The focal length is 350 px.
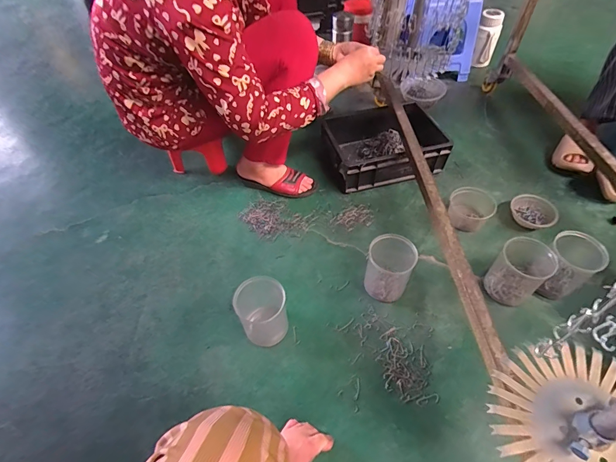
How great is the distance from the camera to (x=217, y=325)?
0.81 metres

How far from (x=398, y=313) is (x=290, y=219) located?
1.270ft

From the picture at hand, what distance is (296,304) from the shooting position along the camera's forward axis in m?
0.82

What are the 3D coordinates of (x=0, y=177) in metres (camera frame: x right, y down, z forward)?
(-0.951, -0.165, 1.079)

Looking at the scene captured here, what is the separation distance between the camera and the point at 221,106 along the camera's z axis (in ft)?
2.35

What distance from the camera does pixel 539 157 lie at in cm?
111.1

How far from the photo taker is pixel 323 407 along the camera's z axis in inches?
27.20

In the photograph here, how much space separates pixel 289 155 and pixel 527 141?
2.603 feet

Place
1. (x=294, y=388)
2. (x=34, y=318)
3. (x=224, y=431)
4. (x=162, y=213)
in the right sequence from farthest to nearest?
(x=162, y=213)
(x=34, y=318)
(x=294, y=388)
(x=224, y=431)

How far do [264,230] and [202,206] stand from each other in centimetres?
21.7

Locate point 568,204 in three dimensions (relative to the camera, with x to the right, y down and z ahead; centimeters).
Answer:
(75.0, -7.7, 100.4)

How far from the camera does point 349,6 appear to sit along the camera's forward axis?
1324 mm

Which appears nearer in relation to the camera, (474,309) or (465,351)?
(474,309)

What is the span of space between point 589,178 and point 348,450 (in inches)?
40.14

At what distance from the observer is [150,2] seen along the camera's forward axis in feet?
2.01

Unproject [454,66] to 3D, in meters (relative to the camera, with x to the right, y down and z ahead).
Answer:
(0.569, -0.638, 1.352)

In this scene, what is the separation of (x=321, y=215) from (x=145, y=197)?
1.774 ft

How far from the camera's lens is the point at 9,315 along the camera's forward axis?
0.81m

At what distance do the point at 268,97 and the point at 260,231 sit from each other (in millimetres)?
371

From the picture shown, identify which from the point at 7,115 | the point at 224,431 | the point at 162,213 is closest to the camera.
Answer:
the point at 224,431

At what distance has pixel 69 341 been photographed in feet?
2.55

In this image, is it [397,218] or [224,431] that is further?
[397,218]

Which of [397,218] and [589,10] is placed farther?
[589,10]
